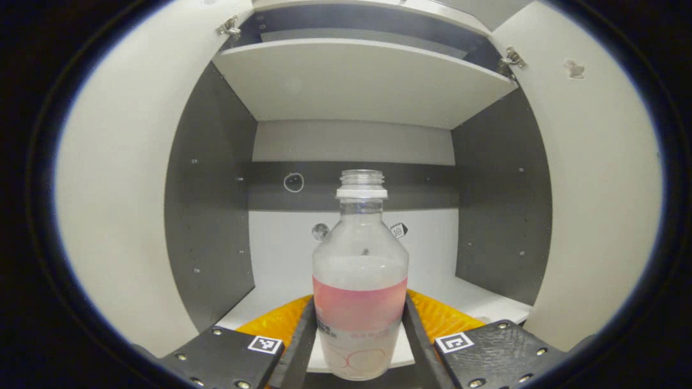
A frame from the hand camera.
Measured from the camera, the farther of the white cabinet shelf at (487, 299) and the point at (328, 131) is the point at (328, 131).
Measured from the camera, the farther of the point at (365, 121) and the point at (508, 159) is the point at (365, 121).
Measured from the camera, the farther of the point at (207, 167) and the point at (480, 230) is the point at (480, 230).
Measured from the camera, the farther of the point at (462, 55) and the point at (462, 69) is the point at (462, 55).
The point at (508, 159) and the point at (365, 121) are 34.2 cm apart.
